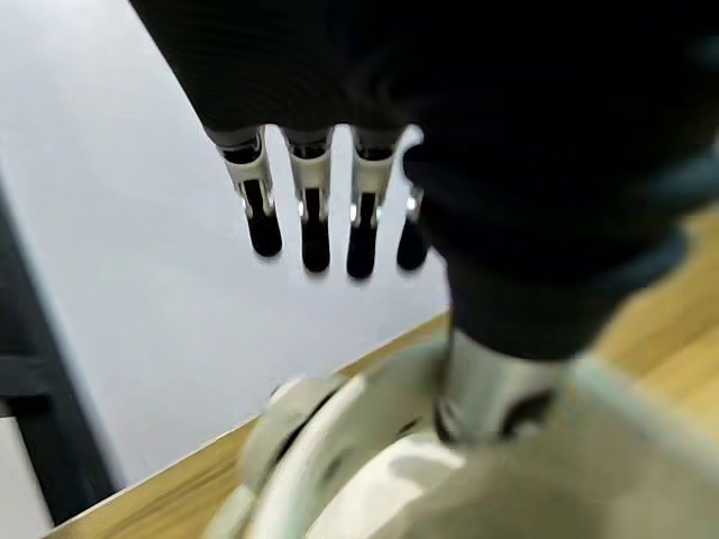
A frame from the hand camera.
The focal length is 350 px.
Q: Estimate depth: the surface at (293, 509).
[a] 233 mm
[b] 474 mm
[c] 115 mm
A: c
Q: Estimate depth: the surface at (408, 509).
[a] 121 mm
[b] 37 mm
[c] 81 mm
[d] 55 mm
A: a
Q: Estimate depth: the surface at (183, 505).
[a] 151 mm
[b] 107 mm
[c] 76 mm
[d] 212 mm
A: a
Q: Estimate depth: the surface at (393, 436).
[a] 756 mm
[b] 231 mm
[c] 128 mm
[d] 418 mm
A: c
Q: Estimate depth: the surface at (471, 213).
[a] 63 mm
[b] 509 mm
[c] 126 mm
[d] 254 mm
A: a
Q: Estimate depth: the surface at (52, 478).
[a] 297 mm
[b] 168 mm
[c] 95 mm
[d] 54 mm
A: b
